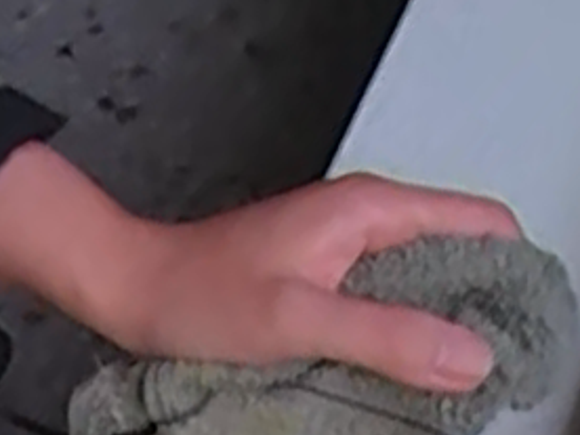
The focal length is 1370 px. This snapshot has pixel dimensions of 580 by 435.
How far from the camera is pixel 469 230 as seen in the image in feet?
1.30

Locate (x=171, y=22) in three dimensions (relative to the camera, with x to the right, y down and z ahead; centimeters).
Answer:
(-14.5, -23.8, 167.4)

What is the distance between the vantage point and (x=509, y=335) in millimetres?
383

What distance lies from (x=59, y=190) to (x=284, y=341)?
84mm

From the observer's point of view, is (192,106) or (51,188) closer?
(51,188)

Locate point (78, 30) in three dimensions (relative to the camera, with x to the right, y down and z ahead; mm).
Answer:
(-258, -228, 1678)

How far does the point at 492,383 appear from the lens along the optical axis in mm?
383

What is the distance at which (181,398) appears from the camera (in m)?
0.38

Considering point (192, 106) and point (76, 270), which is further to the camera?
point (192, 106)

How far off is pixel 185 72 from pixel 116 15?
0.414 ft

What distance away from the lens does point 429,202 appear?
15.62 inches

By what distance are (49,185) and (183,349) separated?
2.55 inches

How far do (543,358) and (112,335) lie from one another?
4.84 inches

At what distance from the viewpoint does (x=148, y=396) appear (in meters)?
0.39

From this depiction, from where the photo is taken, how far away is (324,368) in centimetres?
38.6

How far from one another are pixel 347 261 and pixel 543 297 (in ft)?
0.18

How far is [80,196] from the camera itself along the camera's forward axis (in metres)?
0.40

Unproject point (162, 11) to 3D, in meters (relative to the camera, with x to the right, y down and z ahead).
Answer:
(-0.156, -0.252, 1.684)

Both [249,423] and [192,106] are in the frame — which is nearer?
[249,423]

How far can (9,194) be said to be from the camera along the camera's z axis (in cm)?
40.0

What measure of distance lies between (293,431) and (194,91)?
1.26m
